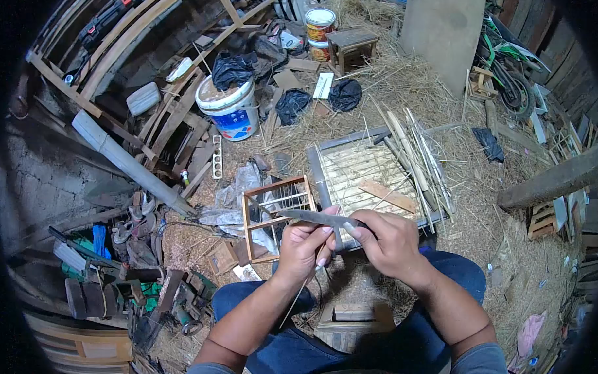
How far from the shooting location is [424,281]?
239 millimetres

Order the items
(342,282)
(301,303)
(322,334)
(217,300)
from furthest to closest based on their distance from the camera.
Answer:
(342,282)
(301,303)
(322,334)
(217,300)

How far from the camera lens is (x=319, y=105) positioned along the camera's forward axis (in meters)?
1.04

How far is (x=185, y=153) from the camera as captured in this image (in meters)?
1.07

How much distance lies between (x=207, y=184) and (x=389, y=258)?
1065mm

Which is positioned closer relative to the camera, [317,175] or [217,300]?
[217,300]

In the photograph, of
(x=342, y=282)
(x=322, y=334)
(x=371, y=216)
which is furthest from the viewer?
(x=342, y=282)

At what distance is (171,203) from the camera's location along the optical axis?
86.0cm

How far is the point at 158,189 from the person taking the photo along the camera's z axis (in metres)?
0.79

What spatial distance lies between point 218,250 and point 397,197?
819 millimetres

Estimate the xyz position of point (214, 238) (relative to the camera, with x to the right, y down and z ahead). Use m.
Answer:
(-0.432, 0.260, 0.943)

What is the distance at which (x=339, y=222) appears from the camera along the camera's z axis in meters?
0.28

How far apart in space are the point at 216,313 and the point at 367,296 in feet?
2.09

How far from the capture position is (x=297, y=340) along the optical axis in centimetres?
38.1

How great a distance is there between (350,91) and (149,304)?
1.76 meters

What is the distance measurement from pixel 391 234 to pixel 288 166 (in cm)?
78.7

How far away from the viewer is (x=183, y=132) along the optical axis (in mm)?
1087

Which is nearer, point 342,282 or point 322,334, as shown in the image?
point 322,334

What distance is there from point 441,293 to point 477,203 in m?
0.81

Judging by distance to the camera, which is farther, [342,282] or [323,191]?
[342,282]

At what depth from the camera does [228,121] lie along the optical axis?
93.9 cm

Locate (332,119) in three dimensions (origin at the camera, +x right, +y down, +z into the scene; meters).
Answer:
(0.177, -0.359, 1.026)

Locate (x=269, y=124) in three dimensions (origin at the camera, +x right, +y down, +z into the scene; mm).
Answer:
(-170, -353, 1104)
